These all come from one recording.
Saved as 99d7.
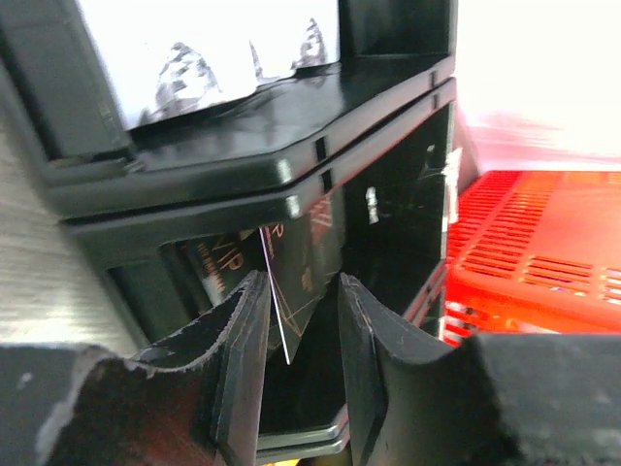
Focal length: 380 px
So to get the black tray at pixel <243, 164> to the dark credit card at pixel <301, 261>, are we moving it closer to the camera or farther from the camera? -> farther
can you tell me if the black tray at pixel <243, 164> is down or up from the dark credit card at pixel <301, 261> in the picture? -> up
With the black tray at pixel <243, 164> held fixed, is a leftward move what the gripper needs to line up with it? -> Yes
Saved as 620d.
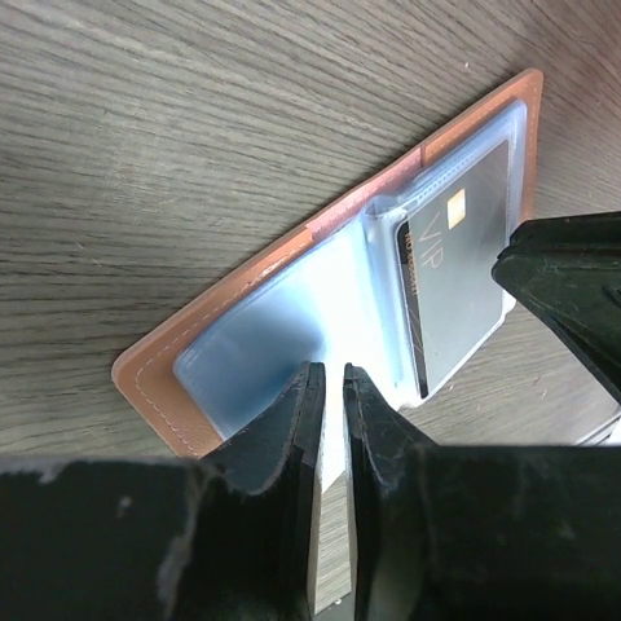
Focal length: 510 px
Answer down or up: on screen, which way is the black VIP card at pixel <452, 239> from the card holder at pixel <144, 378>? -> up
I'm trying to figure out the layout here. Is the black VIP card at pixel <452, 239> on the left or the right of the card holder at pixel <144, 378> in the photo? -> right
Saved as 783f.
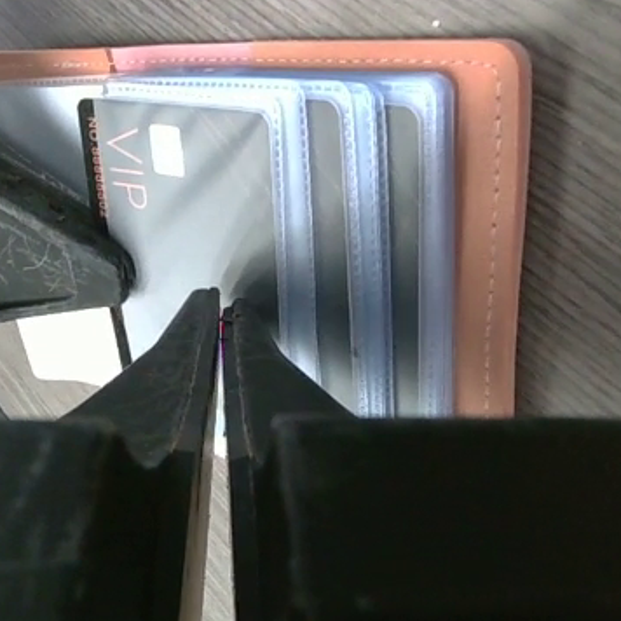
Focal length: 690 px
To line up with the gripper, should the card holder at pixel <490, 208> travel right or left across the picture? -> left
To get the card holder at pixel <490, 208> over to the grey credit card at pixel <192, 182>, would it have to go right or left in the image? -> left
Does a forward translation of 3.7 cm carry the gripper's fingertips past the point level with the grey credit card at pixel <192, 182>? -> Yes
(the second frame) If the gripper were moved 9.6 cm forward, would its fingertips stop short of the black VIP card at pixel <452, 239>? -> No
